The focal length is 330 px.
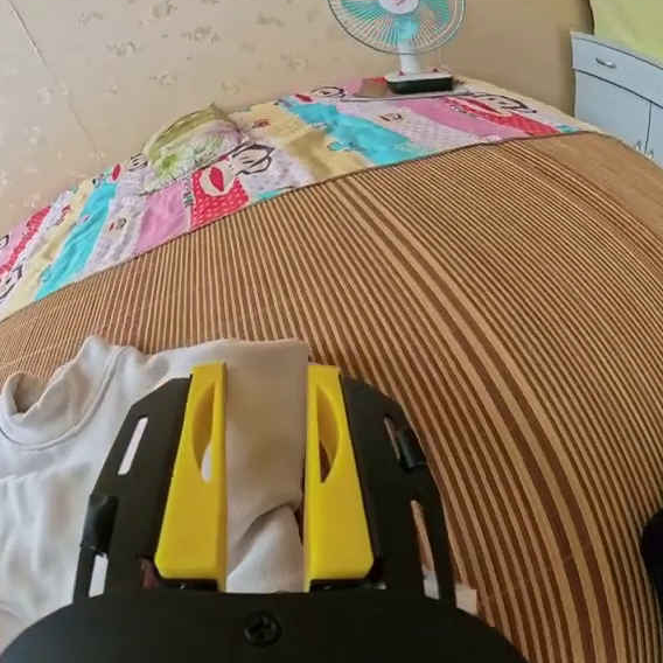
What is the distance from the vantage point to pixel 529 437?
256 millimetres

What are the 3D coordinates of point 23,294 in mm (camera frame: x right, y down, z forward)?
(-785, -130, 600)

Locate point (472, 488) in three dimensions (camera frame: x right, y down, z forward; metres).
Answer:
(0.119, 0.120, 0.236)

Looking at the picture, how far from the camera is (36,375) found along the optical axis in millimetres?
388

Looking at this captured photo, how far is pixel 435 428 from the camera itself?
273 millimetres

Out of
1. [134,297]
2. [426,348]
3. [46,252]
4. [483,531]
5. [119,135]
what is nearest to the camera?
[483,531]

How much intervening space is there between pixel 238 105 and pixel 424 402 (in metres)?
1.511

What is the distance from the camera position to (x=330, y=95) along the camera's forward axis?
118.4 cm

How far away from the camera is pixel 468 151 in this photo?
63.7 centimetres

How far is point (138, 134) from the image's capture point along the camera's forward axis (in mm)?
1166

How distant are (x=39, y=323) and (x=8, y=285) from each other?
1.560ft

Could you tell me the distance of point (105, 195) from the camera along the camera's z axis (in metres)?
0.953

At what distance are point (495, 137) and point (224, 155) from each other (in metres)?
0.726

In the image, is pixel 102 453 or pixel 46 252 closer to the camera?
pixel 102 453

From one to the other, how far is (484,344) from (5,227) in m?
2.094

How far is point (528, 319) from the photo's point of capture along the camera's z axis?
339 mm

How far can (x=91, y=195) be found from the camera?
3.260 feet

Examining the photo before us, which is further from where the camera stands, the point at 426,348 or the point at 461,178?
the point at 461,178

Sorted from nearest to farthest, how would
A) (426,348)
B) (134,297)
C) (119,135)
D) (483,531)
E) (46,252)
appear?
(483,531) < (426,348) < (134,297) < (46,252) < (119,135)

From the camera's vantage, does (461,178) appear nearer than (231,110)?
Yes

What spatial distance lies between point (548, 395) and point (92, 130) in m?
1.756

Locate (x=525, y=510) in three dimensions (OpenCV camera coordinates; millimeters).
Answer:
(164, 134, 216)

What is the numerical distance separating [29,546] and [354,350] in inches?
16.68
